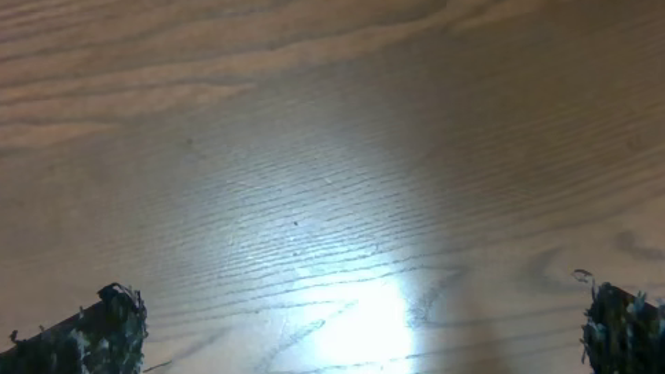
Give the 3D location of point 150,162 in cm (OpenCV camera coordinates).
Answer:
(-13.1, -1.8, 32.8)

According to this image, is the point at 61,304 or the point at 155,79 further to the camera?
the point at 61,304

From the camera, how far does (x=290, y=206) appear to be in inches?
13.23

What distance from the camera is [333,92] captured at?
30.9 cm

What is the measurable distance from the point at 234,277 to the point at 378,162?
0.472 feet

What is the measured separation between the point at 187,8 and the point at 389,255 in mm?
227

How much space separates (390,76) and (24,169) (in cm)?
27.3

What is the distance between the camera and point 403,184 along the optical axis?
0.329m

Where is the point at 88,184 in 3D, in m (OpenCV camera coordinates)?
(-0.178, -0.002, 0.334)

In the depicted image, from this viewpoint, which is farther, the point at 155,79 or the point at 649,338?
the point at 155,79

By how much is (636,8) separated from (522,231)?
0.571 feet

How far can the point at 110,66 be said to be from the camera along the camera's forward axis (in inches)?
12.13

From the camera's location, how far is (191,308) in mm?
364

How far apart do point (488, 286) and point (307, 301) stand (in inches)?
5.70

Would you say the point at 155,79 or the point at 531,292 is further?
the point at 531,292

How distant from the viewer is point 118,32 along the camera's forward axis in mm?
301

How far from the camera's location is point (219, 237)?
0.345 meters

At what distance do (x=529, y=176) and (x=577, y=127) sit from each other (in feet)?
0.160

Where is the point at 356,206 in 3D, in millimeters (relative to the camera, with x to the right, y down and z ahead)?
(19, 15, 335)

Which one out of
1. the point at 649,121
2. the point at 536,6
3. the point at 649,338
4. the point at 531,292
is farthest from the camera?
the point at 531,292

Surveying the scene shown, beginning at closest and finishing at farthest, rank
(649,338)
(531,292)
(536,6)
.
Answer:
(649,338) → (536,6) → (531,292)

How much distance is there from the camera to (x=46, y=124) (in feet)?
1.055

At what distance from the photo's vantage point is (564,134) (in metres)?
0.314
